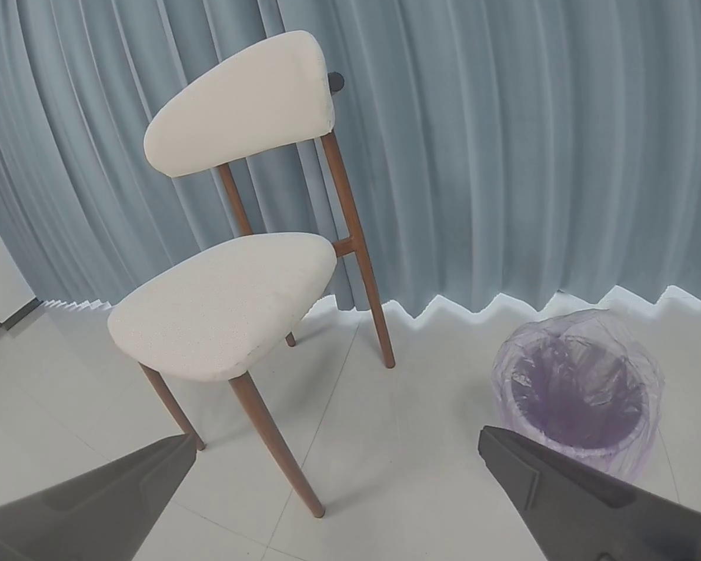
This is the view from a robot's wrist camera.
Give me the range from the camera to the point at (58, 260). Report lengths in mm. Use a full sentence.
From the lens, the point at (58, 260) is about 1540mm away.
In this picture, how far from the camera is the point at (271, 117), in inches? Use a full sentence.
The camera is separated from the point at (271, 117) by 17.9in.
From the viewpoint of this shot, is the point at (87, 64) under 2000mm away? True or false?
True
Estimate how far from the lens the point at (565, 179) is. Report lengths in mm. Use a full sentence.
The z-distance from the camera to the point at (565, 179) is 684mm.
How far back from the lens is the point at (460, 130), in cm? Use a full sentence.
From the viewpoint of this photo, the point at (460, 130) is 66.5cm away.
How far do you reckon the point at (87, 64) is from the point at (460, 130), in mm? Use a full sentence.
distance from the point at (87, 64) to the point at (460, 130) is roughly 1385mm
